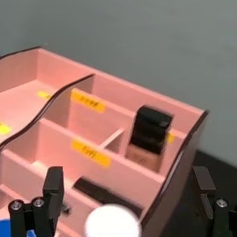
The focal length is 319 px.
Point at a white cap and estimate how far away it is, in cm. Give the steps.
Location: (111, 223)
Endpoints: (84, 227), (139, 220)
Span in the image = √((139 - 84)² + (227 - 220)²) = 55 px
Actual span ≈ 3.7 cm
Depth = focal length × actual span / span in the image = 319 × 3.7 / 55 = 21.5 cm
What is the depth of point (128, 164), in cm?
32.2
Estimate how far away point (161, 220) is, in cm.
34.0
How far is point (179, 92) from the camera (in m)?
0.57
